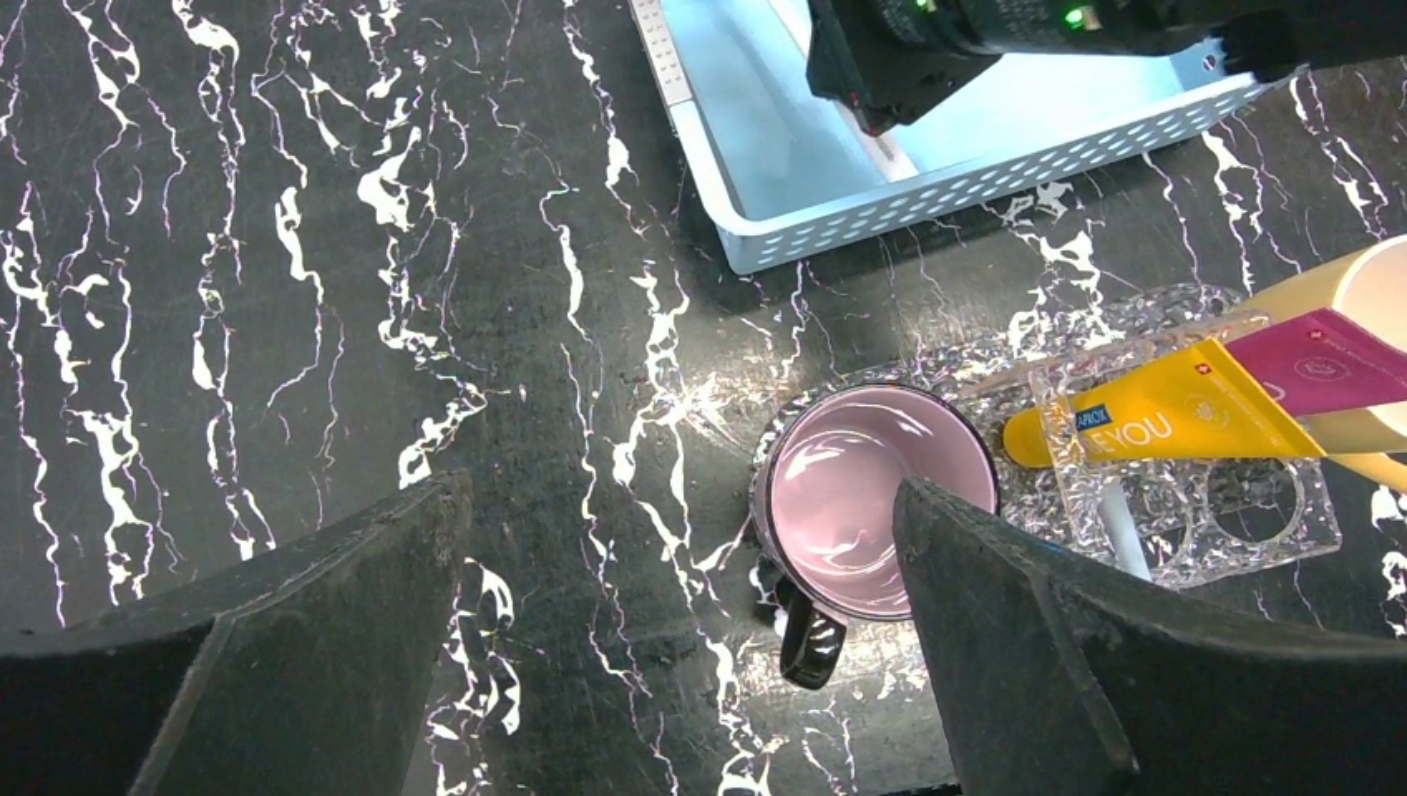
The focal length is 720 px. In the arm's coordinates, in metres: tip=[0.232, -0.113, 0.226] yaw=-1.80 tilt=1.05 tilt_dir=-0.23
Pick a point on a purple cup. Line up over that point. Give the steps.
Purple cup: pixel (871, 506)
Where the gripper would land: (683, 513)
Error right in the image ≈ 0.091 m
Error up in the image ≈ 0.003 m
Image right, in the arm's axes = (cos(yaw), sin(yaw)) = (cos(-1.80), sin(-1.80)) = (-0.227, -0.974)
Image up, in the arm's axes = (-sin(yaw), cos(yaw)) = (0.974, -0.227)
Move = error right · image right + error up · image up = 0.091 · (-0.227, -0.974) + 0.003 · (0.974, -0.227) = (-0.018, -0.089) m
Goal = tip + move = (0.232, -0.113) + (-0.018, -0.089) = (0.214, -0.202) m
Length of the move = √((-0.018)² + (-0.089)²) = 0.091 m
Lined up before moving (within 0.02 m)? 0.091 ≥ 0.02, so no
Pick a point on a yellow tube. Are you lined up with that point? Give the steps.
Yellow tube: pixel (1162, 423)
Where the gripper would land: (683, 513)
Error right in the image ≈ 0.166 m
Error up in the image ≈ 0.028 m
Image right, in the arm's axes = (cos(yaw), sin(yaw)) = (cos(-1.80), sin(-1.80)) = (-0.227, -0.974)
Image up, in the arm's axes = (-sin(yaw), cos(yaw)) = (0.974, -0.227)
Move = error right · image right + error up · image up = 0.166 · (-0.227, -0.974) + 0.028 · (0.974, -0.227) = (-0.010, -0.168) m
Goal = tip + move = (0.232, -0.113) + (-0.010, -0.168) = (0.222, -0.281) m
Length of the move = √((-0.010)² + (-0.168)²) = 0.168 m
Lined up (within 0.02 m)? 0.168 ≥ 0.02, so no
